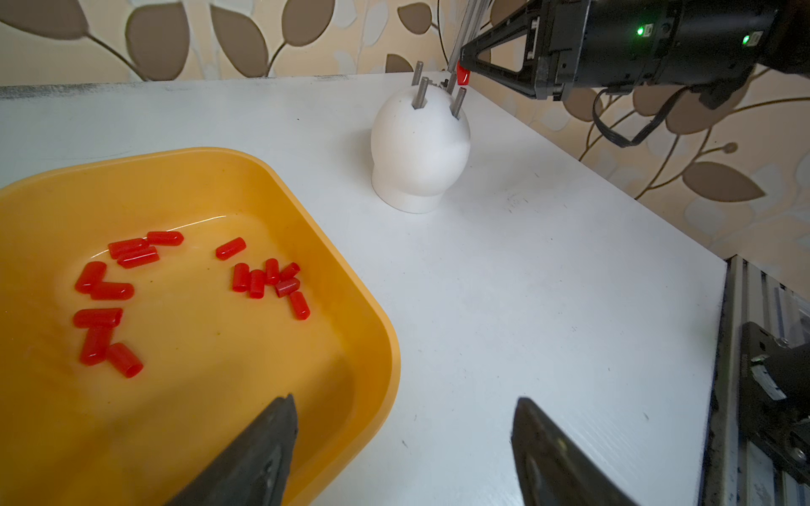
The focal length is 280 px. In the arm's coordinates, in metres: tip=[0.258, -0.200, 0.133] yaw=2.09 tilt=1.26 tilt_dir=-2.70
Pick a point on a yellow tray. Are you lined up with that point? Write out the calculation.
Yellow tray: at (108, 440)
Going straight down, the gripper lands at: (354, 477)
Offset right in the image ≈ -0.141 m
Offset up in the image ≈ 0.011 m
Image right, in the arm's axes = (cos(yaw), sin(yaw)) = (cos(2.09), sin(2.09)) = (-0.496, 0.868)
Image up, in the arm's axes = (-sin(yaw), cos(yaw)) = (-0.868, -0.496)
Move = offset right × image right + offset up × image up = -0.141 × (-0.496, 0.868) + 0.011 × (-0.868, -0.496) = (0.060, -0.128) m
Target = tip + move = (0.258, -0.200) + (0.060, -0.128) = (0.318, -0.328) m
Distance to move = √(0.060² + (-0.128)²) = 0.141 m
Lined up (within 0.02 m)? 0.141 ≥ 0.02, so no
